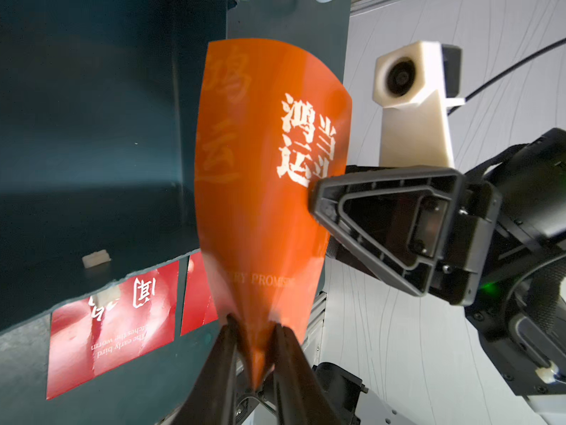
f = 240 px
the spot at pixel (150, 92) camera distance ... 0.178 meters
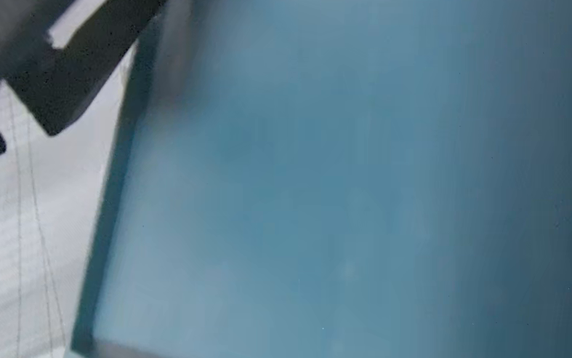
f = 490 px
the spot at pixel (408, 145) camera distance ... 0.046 meters
